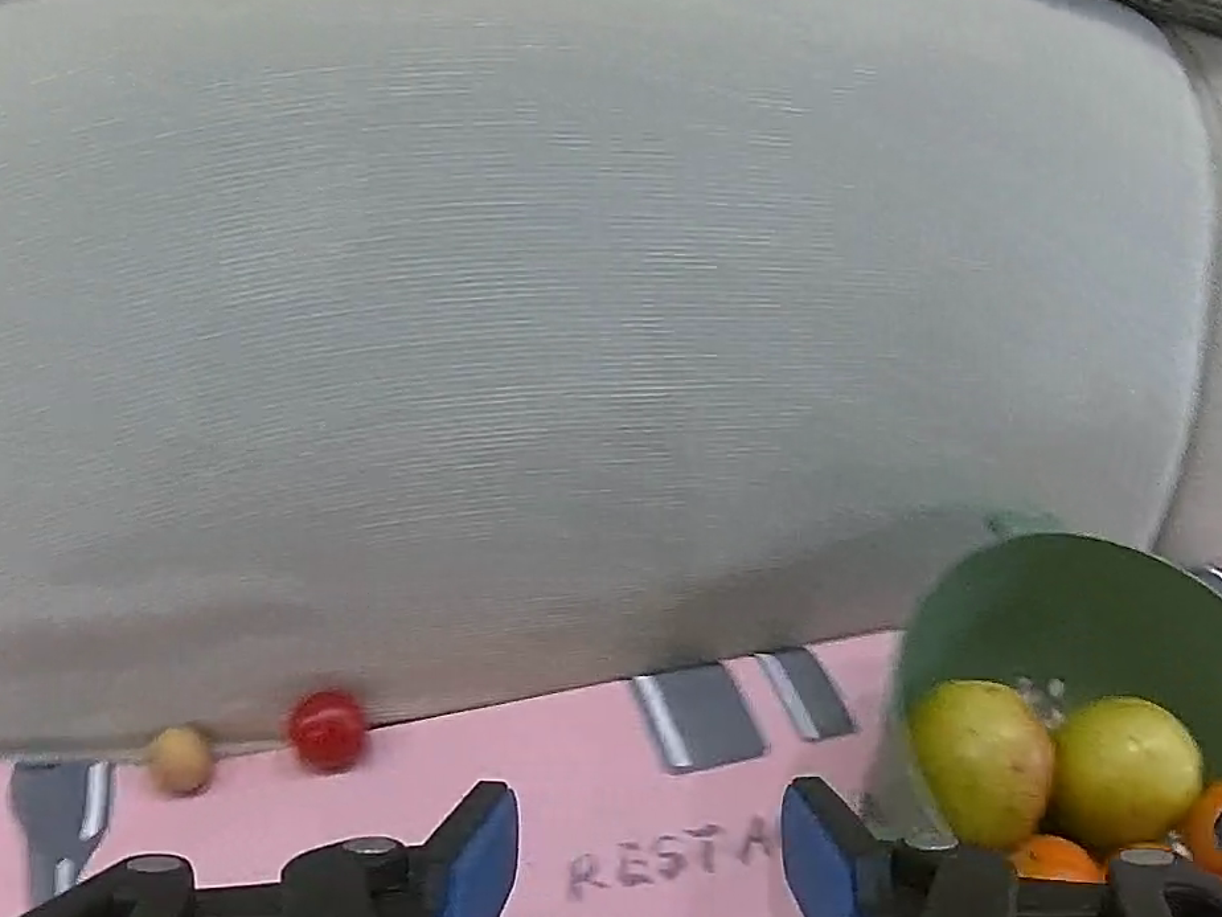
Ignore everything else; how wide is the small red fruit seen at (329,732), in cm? Something like 3.1 cm.
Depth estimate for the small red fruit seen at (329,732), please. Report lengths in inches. Somewhere near 13.7 in.
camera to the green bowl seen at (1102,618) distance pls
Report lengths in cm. 39.7 cm from the camera.
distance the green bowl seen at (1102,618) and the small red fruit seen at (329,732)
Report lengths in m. Approximately 0.320 m.
